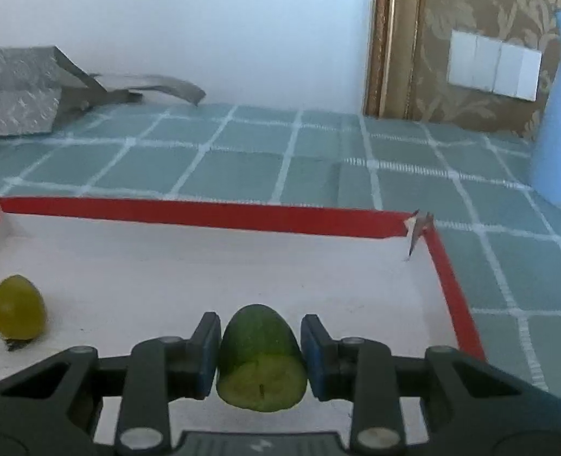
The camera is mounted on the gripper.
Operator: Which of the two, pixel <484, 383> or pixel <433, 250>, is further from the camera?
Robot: Pixel <433, 250>
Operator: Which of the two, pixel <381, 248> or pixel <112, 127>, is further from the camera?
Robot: Pixel <112, 127>
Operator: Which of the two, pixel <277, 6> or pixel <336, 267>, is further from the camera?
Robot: Pixel <277, 6>
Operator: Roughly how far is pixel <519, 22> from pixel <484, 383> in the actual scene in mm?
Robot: Approximately 673 mm
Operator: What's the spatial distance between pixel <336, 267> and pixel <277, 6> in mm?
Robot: Approximately 551 mm
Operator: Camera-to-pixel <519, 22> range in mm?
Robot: Approximately 514 mm
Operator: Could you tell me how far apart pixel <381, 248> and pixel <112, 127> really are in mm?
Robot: Approximately 383 mm
